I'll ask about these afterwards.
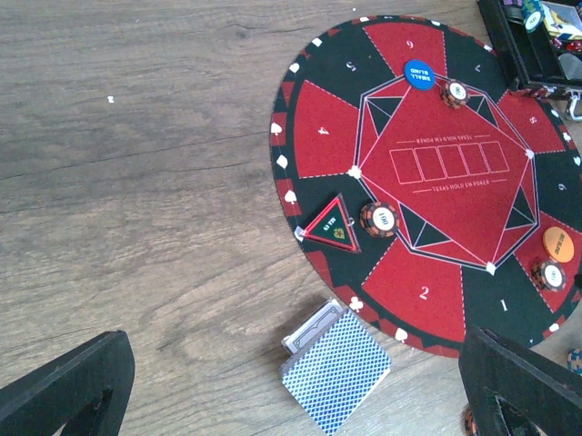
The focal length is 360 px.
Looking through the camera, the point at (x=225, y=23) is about 44 cm away.
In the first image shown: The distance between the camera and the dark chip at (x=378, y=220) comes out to 39 cm.
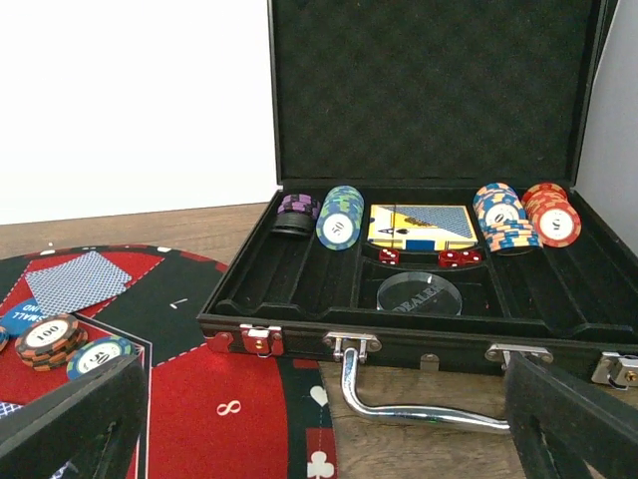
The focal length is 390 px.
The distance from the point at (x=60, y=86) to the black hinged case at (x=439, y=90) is 39 cm.
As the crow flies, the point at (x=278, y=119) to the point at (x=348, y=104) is 7 cm.
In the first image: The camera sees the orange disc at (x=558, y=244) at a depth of 47 cm.
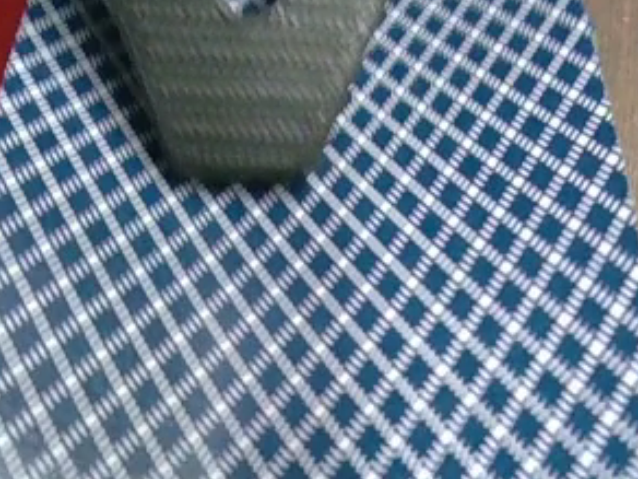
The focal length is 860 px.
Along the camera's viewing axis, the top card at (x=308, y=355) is 7 cm out.
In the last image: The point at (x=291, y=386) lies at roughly 7 cm from the camera.
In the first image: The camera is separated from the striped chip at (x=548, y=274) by 44 cm.
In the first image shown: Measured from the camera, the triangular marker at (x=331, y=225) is 39 cm away.
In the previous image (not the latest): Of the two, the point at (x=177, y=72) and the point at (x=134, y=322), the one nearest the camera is the point at (x=134, y=322).
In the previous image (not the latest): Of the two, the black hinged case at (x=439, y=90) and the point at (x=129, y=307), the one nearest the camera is the point at (x=129, y=307).
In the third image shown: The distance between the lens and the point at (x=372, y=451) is 7 cm.
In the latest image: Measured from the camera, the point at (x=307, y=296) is 8 cm away.
